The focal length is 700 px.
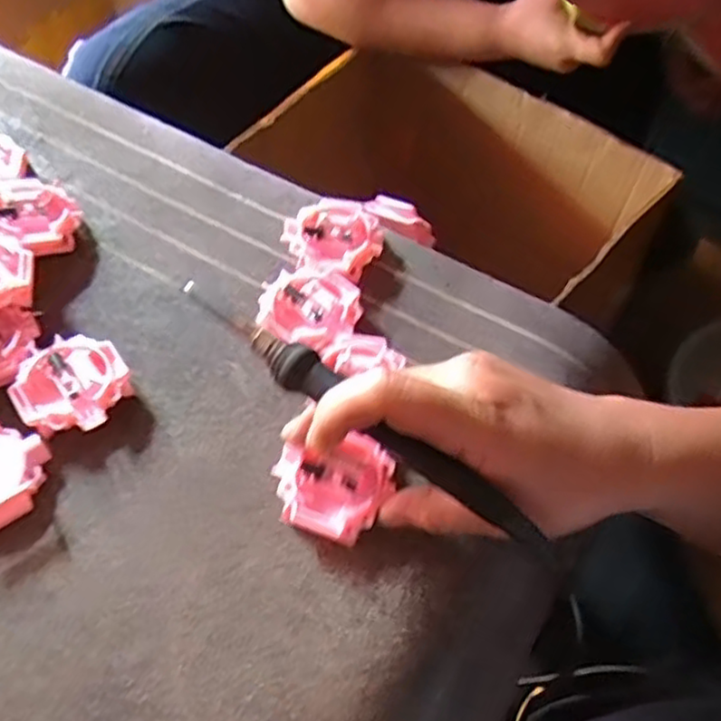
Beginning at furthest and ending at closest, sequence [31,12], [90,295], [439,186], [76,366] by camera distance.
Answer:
[31,12], [439,186], [90,295], [76,366]

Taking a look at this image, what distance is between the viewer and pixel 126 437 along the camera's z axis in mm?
343

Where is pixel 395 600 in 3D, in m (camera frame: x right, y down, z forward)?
(0.015, 0.106, 0.300)

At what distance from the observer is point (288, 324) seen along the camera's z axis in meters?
0.369

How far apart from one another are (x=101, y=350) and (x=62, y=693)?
16.1 centimetres

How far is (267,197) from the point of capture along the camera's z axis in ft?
1.449

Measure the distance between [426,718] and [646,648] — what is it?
0.930 feet

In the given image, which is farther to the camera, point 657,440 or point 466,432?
point 657,440

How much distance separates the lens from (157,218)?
431 millimetres

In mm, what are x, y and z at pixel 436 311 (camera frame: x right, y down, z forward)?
(42, -27, 391)

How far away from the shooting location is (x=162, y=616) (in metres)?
0.295

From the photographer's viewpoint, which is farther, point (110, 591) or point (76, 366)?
point (76, 366)

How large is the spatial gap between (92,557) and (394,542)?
135 millimetres

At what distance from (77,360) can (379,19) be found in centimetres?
58.5

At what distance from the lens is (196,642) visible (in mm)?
288

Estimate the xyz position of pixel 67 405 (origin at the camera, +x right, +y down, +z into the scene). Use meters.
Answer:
(-0.141, 0.022, 0.340)

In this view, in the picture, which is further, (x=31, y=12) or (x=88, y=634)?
(x=31, y=12)

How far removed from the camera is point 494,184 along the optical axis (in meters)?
0.868

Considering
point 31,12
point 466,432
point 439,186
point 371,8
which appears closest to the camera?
point 466,432

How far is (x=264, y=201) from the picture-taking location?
44.0cm

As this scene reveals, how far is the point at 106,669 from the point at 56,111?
36.4 centimetres

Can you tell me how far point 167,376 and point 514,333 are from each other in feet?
0.615

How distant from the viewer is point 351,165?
901 millimetres
